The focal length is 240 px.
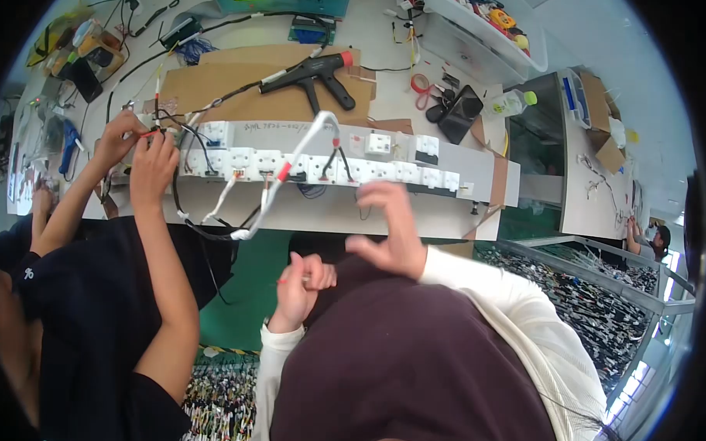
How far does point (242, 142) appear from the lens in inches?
14.59

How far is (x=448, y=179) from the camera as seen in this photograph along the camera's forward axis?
0.40 metres

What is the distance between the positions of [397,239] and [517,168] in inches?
17.17

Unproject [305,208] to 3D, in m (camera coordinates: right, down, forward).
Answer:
(-0.093, -0.025, 0.466)

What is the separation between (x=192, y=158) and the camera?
314 mm

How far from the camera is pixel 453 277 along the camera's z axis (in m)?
0.32

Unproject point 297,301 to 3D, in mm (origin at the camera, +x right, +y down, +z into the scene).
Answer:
(-76, 111, 307)

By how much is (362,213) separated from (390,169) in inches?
4.89

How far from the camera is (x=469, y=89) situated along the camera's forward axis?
0.50 metres

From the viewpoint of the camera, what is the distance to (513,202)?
0.50 metres

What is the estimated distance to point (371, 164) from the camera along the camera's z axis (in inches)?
15.10

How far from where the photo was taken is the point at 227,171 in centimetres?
33.5

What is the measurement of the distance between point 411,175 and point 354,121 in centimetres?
17.7

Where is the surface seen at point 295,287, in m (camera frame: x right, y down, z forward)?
(-0.077, 0.090, 0.306)

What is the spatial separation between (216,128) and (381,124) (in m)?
0.34

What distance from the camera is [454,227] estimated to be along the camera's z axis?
553 mm
